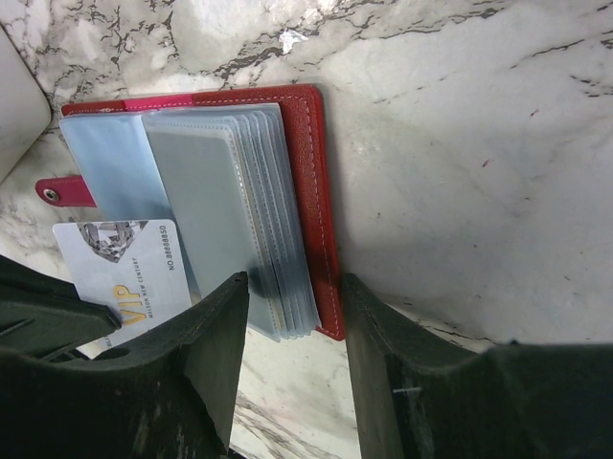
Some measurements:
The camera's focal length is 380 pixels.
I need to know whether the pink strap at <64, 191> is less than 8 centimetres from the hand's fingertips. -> no
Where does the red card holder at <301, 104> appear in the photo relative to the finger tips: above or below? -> above
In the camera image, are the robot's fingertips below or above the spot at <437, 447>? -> above
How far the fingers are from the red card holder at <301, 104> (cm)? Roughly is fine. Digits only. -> 7
